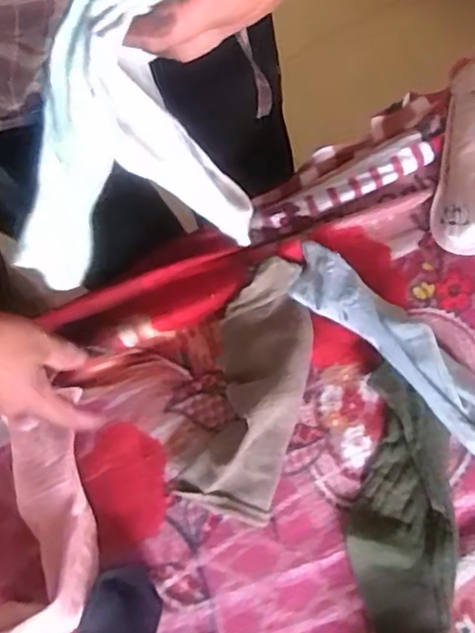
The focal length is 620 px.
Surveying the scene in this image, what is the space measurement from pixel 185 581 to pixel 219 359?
174mm

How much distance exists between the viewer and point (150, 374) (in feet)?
1.885

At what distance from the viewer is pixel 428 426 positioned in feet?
1.636

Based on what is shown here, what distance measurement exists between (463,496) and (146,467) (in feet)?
0.865

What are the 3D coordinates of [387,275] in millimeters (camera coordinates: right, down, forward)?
(139, -39, 568)

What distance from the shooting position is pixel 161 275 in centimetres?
60.8

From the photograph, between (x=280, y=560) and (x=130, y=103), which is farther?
(x=280, y=560)

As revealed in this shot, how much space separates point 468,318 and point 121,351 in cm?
31.4

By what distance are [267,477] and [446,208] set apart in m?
0.295

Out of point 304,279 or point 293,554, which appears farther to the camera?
point 304,279

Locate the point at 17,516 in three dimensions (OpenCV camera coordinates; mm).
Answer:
(-177, 159, 549)

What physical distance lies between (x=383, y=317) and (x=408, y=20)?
1.083 metres

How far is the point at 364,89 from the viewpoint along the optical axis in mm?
1451

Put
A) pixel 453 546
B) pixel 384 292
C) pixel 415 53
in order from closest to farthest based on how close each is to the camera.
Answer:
pixel 453 546 → pixel 384 292 → pixel 415 53

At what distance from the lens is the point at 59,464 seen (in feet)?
1.730

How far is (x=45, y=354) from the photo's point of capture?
443mm

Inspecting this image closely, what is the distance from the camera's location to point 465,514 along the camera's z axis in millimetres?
513

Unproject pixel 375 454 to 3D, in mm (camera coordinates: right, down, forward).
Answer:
(113, 110, 523)

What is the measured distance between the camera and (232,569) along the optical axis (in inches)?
20.24

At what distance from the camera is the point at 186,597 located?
1.691ft

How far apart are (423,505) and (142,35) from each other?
16.06 inches

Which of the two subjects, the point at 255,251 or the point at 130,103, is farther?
the point at 255,251

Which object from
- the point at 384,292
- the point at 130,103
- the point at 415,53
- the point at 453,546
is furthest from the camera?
the point at 415,53
